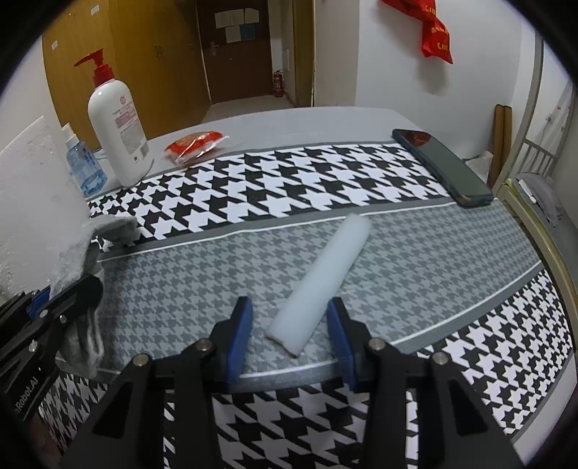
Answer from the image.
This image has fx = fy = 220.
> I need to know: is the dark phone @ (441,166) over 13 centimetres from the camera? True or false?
true
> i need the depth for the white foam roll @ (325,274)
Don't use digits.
thirteen centimetres
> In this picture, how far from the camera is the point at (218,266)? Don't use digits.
fifteen centimetres
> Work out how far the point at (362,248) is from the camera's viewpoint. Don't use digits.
sixteen centimetres
